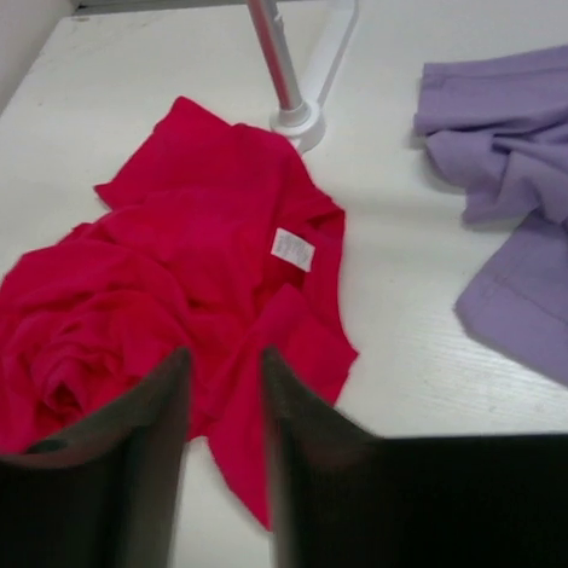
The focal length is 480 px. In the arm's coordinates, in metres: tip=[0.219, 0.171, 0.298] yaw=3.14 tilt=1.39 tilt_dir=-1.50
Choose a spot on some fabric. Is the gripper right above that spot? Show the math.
Fabric: pixel (175, 271)
Where the gripper would land: (361, 473)
Error right in the picture: about -0.152 m
Error up in the picture: about 0.195 m
Picture right, in the arm's axes = (cos(yaw), sin(yaw)) = (cos(3.14), sin(3.14)) = (-1.000, 0.002)
Picture up, in the arm's axes = (-sin(yaw), cos(yaw)) = (-0.002, -1.000)
Move = error right * picture right + error up * picture up = -0.152 * (-1.000, 0.002) + 0.195 * (-0.002, -1.000) = (0.152, -0.195) m
New position = tip + move = (0.219, 0.171) + (0.152, -0.195) = (0.371, -0.024) m
Length of the move = sqrt(0.152^2 + (-0.195)^2) = 0.247 m
Lined up (within 0.02 m)? 0.247 >= 0.02, so no
